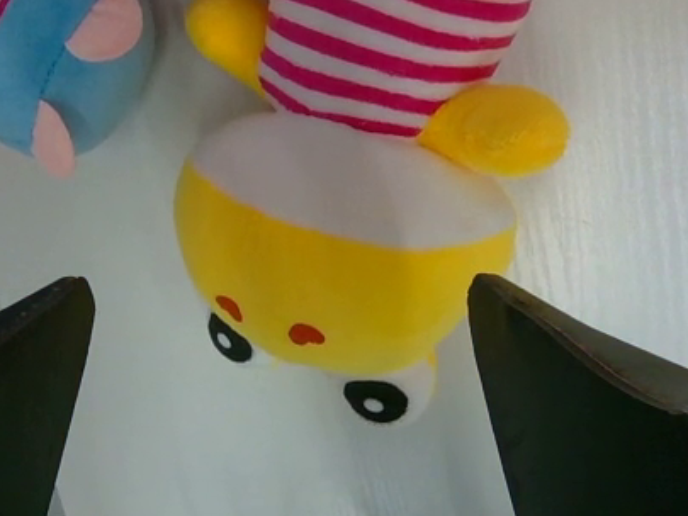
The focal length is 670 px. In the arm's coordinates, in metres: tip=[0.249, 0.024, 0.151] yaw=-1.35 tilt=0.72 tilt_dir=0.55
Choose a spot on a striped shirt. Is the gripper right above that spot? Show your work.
Striped shirt: pixel (389, 34)
Spot straight below the gripper: (329, 237)
Gap right in the image ≈ 0.014 m
Gap up in the image ≈ 0.059 m
Image right, in the arm's axes = (cos(yaw), sin(yaw)) = (cos(-1.35), sin(-1.35)) = (0.219, -0.976)
Image up, in the arm's axes = (-sin(yaw), cos(yaw)) = (0.976, 0.219)
Move = gap right * image right + gap up * image up = 0.014 * (0.219, -0.976) + 0.059 * (0.976, 0.219) = (0.061, -0.001) m
Target = tip + move = (0.249, 0.024) + (0.061, -0.001) = (0.310, 0.023) m
Length of the move = sqrt(0.061^2 + (-0.001)^2) = 0.061 m
Lined up (within 0.02 m)? 0.061 >= 0.02, so no
